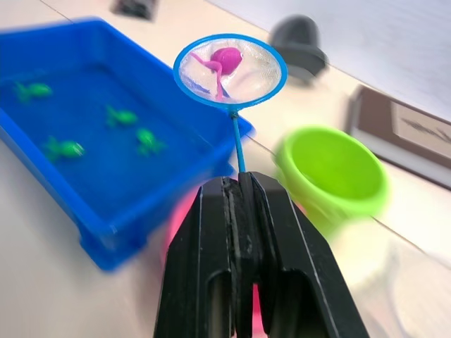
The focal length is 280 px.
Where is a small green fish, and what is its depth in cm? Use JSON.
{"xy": [149, 144], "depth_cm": 32.5}
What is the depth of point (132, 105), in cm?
37.1
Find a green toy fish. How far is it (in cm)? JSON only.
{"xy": [35, 89], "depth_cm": 33.9}
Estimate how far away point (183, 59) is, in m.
0.191
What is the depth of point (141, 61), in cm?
35.8
